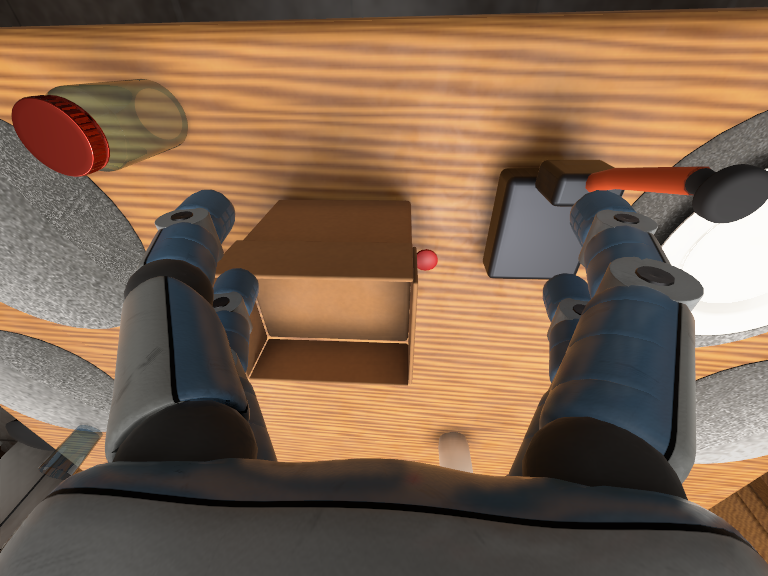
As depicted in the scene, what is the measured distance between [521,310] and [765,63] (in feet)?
1.124

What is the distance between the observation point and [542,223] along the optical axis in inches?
13.85

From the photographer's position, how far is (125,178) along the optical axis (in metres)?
0.397

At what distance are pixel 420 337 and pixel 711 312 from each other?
0.414 m

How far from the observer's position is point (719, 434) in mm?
638

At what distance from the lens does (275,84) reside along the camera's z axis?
32.7 cm

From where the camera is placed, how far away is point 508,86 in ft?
1.035

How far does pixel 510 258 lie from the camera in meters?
0.381

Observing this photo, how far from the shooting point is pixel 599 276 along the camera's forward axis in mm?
81

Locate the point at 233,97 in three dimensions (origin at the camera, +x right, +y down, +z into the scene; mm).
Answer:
(-161, -204, 336)

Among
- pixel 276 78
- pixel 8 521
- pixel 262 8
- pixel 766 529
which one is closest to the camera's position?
pixel 276 78

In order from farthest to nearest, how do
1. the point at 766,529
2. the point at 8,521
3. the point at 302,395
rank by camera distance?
the point at 8,521
the point at 766,529
the point at 302,395

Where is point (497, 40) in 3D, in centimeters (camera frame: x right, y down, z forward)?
(10.7, -23.3, 29.5)

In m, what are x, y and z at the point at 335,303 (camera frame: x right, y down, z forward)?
(-0.053, 0.017, 0.342)

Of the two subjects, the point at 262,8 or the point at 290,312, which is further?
the point at 262,8

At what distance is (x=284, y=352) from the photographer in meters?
0.363

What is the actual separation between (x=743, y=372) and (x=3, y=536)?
3587 millimetres

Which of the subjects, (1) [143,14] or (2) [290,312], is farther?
(1) [143,14]

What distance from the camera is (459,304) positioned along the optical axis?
19.10 inches

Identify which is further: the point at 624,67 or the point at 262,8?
the point at 262,8

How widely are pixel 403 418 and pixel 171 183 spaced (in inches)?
23.35

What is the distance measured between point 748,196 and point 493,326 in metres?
0.372

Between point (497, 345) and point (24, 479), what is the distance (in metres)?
3.452
